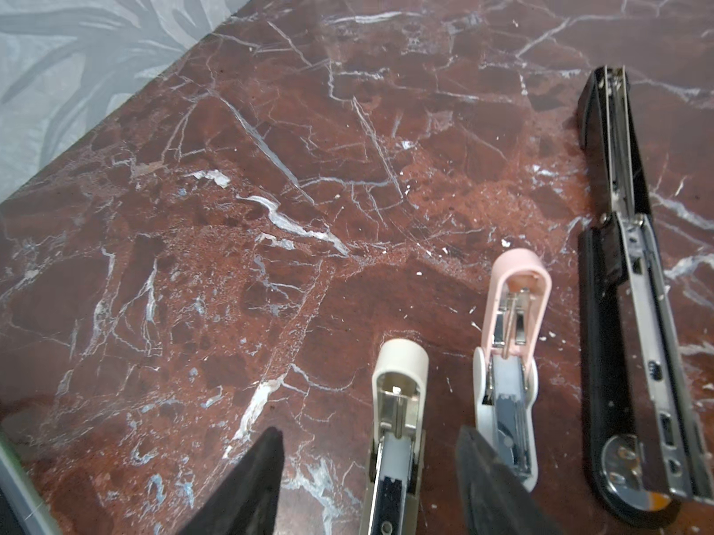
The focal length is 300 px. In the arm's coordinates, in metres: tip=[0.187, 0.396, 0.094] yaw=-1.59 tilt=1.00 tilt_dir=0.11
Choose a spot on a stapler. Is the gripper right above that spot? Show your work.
Stapler: pixel (646, 458)
Where the gripper would land: (388, 445)
Error right in the image ≈ 0.111 m
Error up in the image ≈ -0.006 m
Image right, in the arm's axes = (cos(yaw), sin(yaw)) = (cos(-1.59), sin(-1.59)) = (-0.019, -1.000)
Image up, in the arm's axes = (-sin(yaw), cos(yaw)) = (1.000, -0.019)
Move = error right × image right + error up × image up = 0.111 × (-0.019, -1.000) + (-0.006) × (1.000, -0.019) = (-0.008, -0.111) m
Goal = tip + move = (0.187, 0.396) + (-0.008, -0.111) = (0.179, 0.285) m
Distance to move = √((-0.008)² + (-0.111)²) = 0.111 m
Lined up (within 0.02 m)? 0.111 ≥ 0.02, so no
